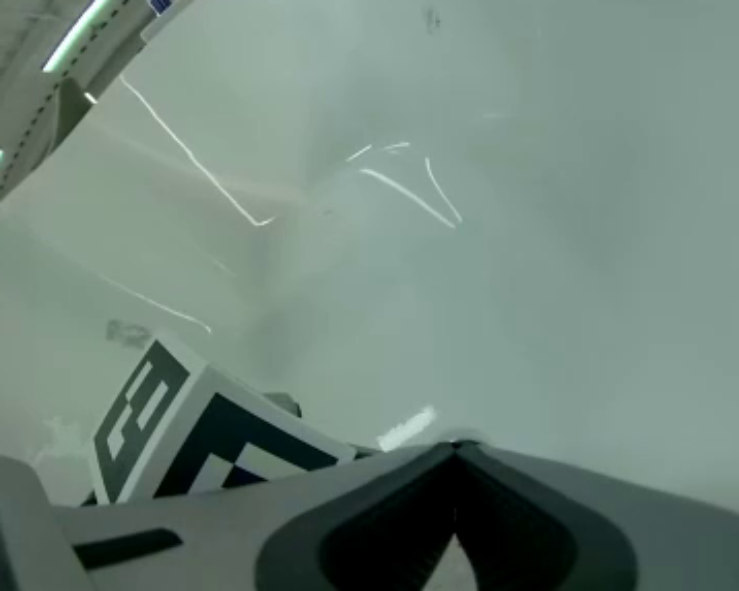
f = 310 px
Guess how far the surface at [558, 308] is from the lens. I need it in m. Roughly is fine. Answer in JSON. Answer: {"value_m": 0.22}
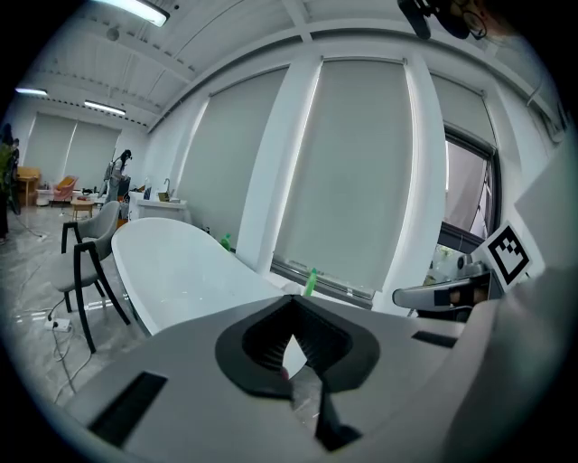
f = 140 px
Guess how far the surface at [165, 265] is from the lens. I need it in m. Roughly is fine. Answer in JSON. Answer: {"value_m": 0.78}
